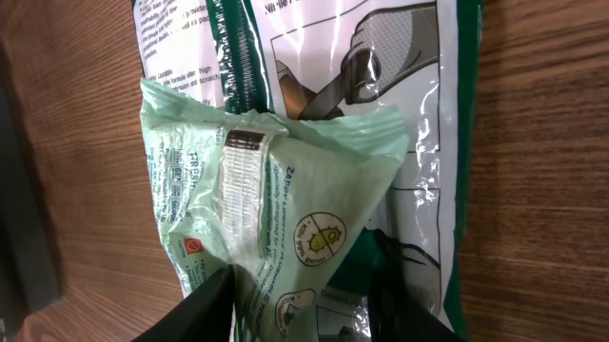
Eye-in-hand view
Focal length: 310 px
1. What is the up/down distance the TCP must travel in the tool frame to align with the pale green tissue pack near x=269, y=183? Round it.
up by 0.04 meters
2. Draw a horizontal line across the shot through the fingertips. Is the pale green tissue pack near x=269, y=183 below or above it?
above
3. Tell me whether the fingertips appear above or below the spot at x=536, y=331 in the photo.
above
